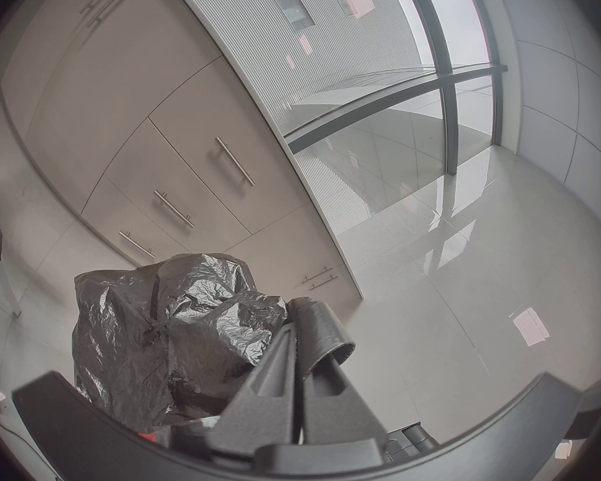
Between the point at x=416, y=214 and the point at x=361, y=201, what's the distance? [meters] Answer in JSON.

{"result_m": 0.445}

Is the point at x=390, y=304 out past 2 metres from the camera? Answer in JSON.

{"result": false}

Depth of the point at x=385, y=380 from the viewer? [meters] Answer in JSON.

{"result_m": 0.707}

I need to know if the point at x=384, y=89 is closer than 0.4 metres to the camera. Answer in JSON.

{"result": false}

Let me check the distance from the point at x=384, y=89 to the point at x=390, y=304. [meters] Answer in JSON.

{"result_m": 1.214}

